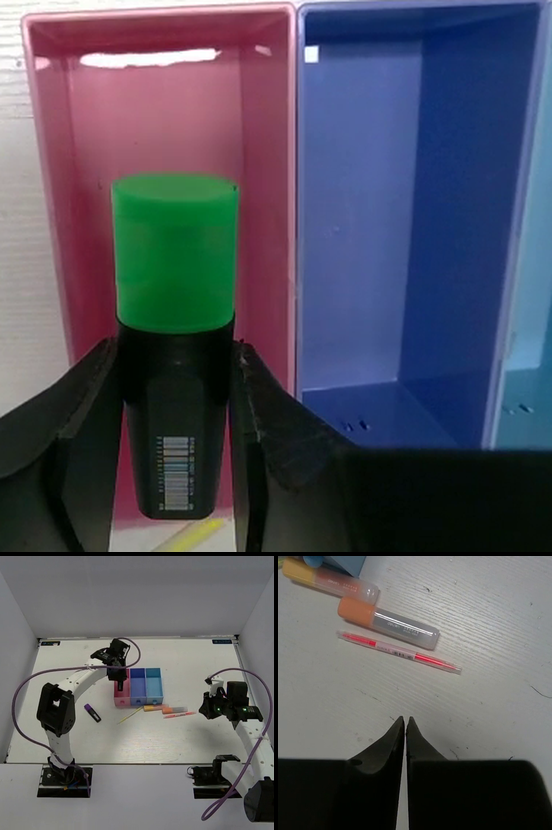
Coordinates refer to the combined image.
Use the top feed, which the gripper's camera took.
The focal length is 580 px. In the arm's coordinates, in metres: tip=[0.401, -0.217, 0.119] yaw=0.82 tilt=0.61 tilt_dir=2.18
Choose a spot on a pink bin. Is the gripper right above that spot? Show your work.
Pink bin: at (56, 152)
Spot straight below the gripper: (177, 354)
Gap right in the image ~ -0.032 m
Gap up in the image ~ 0.049 m
Image right, in the arm's axes = (cos(yaw), sin(yaw)) = (cos(0.82), sin(0.82)) = (0.682, 0.731)
Image up, in the arm's axes = (-sin(yaw), cos(yaw)) = (-0.731, 0.682)
Move = gap right * image right + gap up * image up = -0.032 * (0.682, 0.731) + 0.049 * (-0.731, 0.682) = (-0.058, 0.010) m
Target = tip + move = (0.401, -0.217) + (-0.058, 0.010) = (0.343, -0.207) m
Length of the move = sqrt((-0.058)**2 + 0.010**2) = 0.059 m
Lined up (within 0.02 m)? 0.059 >= 0.02, so no
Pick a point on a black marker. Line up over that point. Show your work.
Black marker: at (174, 431)
Spot straight below the gripper: (177, 354)
Gap right in the image ~ -0.003 m
Gap up in the image ~ -0.013 m
Image right, in the arm's axes = (cos(yaw), sin(yaw)) = (cos(0.82), sin(0.82)) = (0.682, 0.731)
Image up, in the arm's axes = (-sin(yaw), cos(yaw)) = (-0.731, 0.682)
Move = gap right * image right + gap up * image up = -0.003 * (0.682, 0.731) + (-0.013) * (-0.731, 0.682) = (0.007, -0.011) m
Target = tip + move = (0.401, -0.217) + (0.007, -0.011) = (0.408, -0.228) m
Length of the move = sqrt(0.007**2 + (-0.011)**2) = 0.013 m
Already lined up (within 0.02 m)? 0.013 < 0.02, so yes
